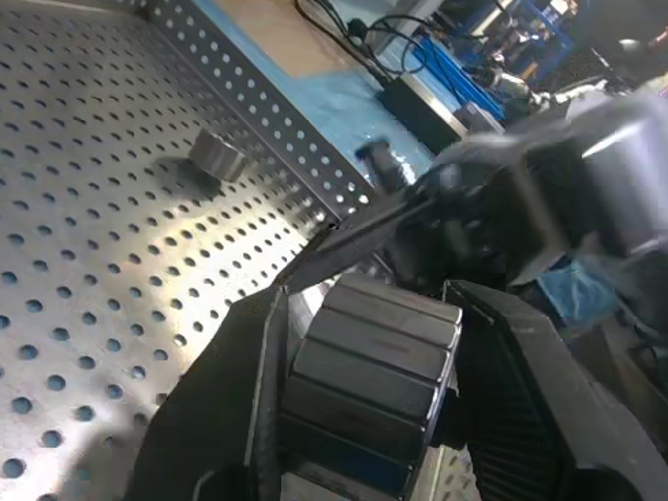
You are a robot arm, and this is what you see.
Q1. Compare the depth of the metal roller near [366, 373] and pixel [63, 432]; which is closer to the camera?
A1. The metal roller near [366, 373]

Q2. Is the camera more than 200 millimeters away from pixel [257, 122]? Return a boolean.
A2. True

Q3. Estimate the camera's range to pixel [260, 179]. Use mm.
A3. 389 millimeters

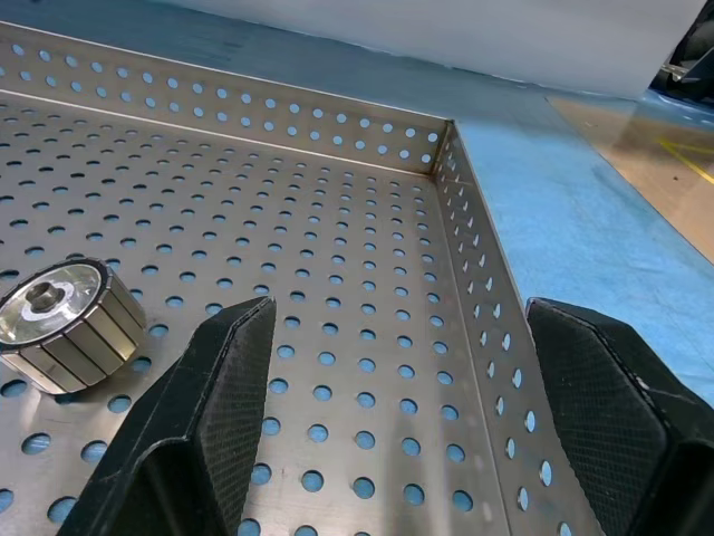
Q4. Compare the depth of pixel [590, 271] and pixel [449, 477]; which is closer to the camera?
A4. Pixel [449, 477]

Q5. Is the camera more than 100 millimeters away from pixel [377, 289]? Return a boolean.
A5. True

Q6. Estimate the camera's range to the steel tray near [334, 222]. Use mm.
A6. 225 millimeters

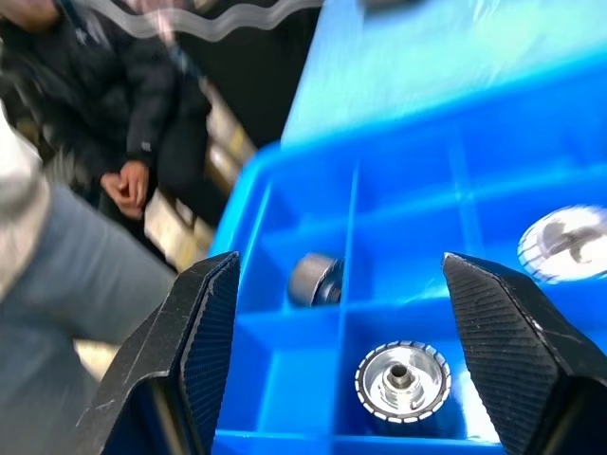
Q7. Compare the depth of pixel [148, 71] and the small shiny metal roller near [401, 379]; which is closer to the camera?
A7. The small shiny metal roller near [401, 379]

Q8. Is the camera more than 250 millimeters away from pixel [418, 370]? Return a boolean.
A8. False

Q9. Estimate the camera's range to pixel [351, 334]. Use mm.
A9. 168 millimeters

